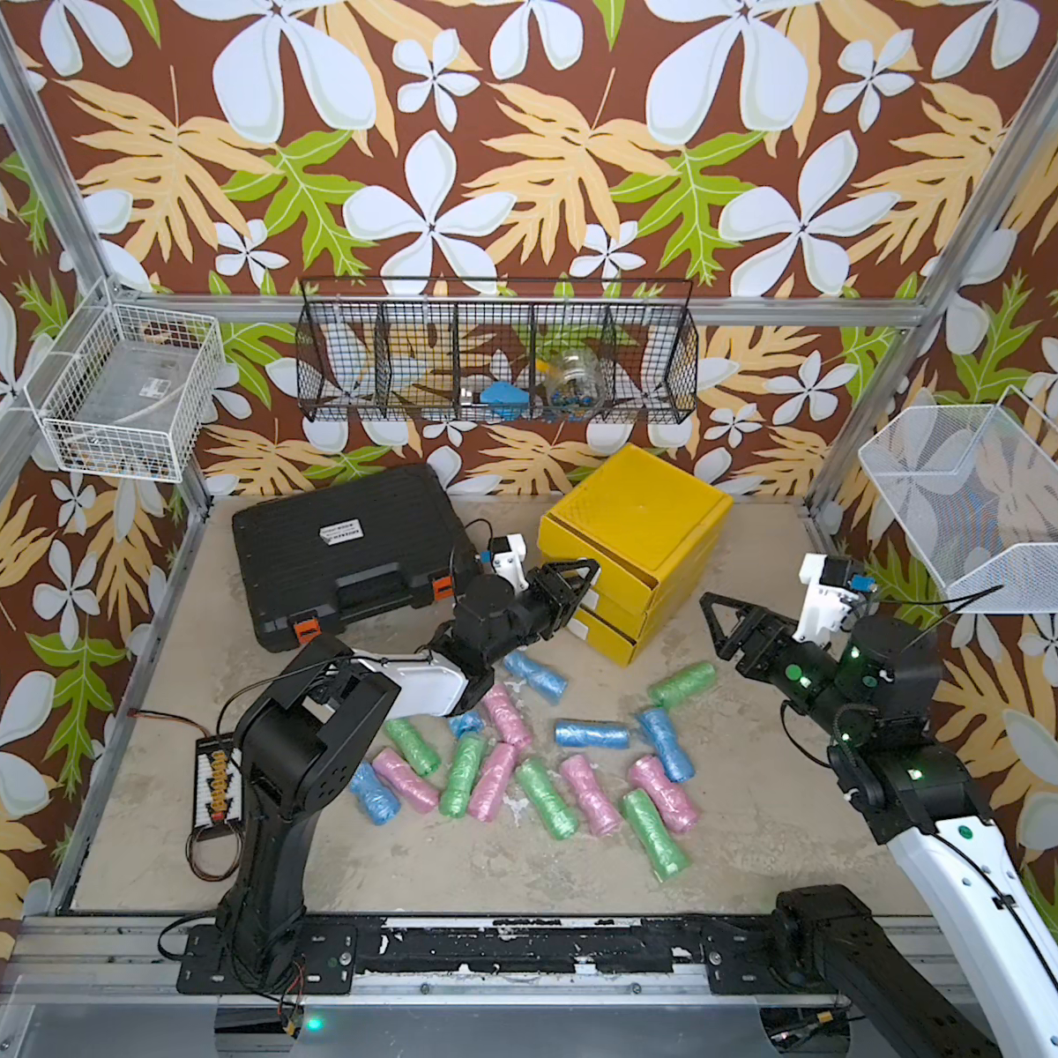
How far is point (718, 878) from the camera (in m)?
0.819
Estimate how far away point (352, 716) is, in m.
0.534
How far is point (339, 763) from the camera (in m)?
0.525
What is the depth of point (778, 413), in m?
1.121
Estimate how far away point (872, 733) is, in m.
0.536
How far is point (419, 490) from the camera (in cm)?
117.1
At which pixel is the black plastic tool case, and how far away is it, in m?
(317, 562), 1.057 m
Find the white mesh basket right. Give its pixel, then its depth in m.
(1002, 510), 0.830 m
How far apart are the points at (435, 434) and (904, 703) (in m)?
0.842
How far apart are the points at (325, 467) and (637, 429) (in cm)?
57.8
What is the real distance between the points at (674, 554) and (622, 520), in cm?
8.7
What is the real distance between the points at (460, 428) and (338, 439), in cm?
22.3
